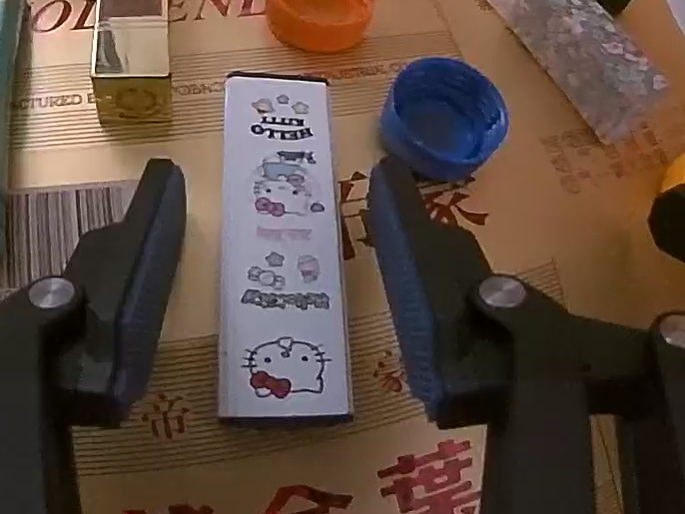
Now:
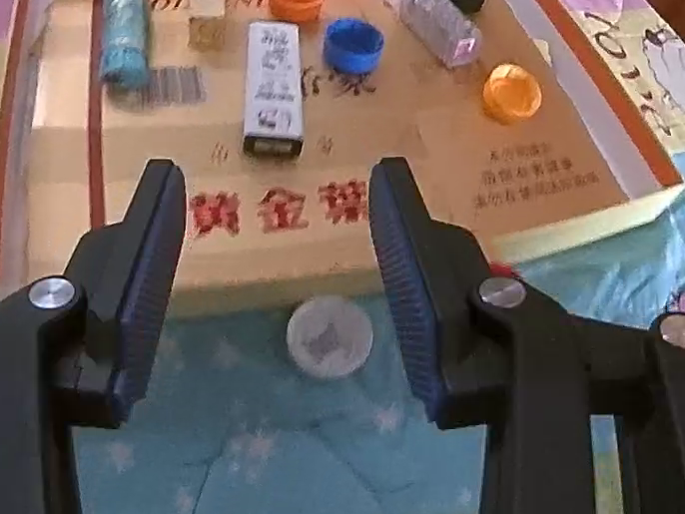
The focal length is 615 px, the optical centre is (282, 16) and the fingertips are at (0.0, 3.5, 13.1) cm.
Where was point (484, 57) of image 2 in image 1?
[652, 112]
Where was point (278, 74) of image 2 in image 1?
[291, 230]
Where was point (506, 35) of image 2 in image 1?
[675, 61]
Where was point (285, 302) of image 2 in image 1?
out of view
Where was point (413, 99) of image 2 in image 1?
[555, 225]
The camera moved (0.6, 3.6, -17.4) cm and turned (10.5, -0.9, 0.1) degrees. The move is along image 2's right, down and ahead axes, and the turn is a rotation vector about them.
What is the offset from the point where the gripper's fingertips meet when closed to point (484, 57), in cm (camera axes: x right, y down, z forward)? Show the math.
In image 1: (652, 112)
Lens distortion: too large to triangulate
Depth ~ 33.1 cm
Right of the camera ~ 11.3 cm
Down from the camera ~ 2.3 cm
From the fingertips = (right, down, depth) - fingertips = (11.3, 2.3, 33.1) - (0.0, 3.5, 13.1) = (11.3, -1.2, 20.0) cm
Between the fingers? no
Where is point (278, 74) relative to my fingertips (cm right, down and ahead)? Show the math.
In image 1: (291, 230)
Lens distortion: small
With the camera's turn undone = (291, 230) rotated by (-10.5, 0.9, -0.1) degrees = (302, 367)
Disparity in y = 367 - 74 = 293 px
Pixels from centre = 367 - 16 = 351 px
Depth = (focal length * move down - pixels from centre * move ahead) / disparity = (615 * 3.6 - 351 * (-17.4)) / 293 = (2214 - (-6107.4)) / 293 = 8321.4 / 293 = 28.4 cm
Right of the camera = (x - centre x) * depth / focal length = (278 - 282) * 28.4 / 615 = -0.2 cm
Down from the camera = (y - centre y) * depth / focal length = (74 - 16) * 28.4 / 615 = 2.7 cm
From the fingertips = (right, down, depth) - fingertips = (-0.2, 2.7, 28.4) - (0.0, 3.5, 13.1) = (-0.2, -0.8, 15.3) cm
Between the fingers? no
